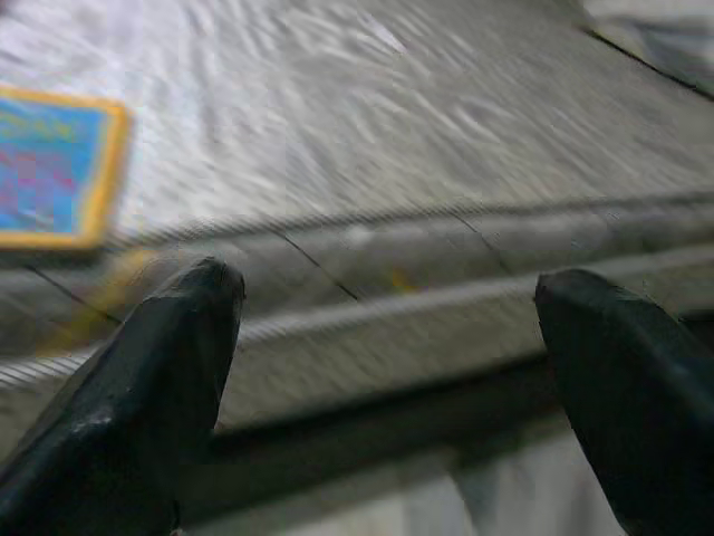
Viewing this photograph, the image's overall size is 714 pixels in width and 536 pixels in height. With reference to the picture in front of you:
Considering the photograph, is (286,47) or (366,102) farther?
(286,47)

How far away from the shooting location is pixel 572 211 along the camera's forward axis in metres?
0.400

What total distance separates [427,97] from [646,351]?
491mm

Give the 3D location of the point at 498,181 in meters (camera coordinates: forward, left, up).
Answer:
(0.406, -0.124, 0.073)

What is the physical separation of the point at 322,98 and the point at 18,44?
0.290 m

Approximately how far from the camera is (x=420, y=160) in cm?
40.5

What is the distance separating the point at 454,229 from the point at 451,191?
0.139 ft

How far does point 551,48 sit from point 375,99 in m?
0.505

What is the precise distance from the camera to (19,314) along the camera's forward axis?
24.8cm

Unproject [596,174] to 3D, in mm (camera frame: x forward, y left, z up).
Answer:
(457, -239, 89)

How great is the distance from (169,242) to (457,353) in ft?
0.947

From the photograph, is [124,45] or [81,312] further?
[124,45]

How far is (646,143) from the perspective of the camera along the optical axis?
549mm

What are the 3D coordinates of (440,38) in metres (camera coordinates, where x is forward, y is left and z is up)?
(0.700, -0.125, 0.347)

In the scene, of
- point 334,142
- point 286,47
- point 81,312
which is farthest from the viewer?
point 286,47

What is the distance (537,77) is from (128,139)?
0.558 meters

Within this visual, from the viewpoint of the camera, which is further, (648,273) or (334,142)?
(648,273)

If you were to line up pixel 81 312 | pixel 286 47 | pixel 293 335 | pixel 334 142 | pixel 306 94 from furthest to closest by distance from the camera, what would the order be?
pixel 286 47
pixel 306 94
pixel 334 142
pixel 293 335
pixel 81 312

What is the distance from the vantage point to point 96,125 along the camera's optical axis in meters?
0.341

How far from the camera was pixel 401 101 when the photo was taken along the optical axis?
0.493 m

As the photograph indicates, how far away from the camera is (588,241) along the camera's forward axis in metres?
0.410

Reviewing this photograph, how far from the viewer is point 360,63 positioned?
55.7 cm

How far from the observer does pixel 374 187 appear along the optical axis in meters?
0.359
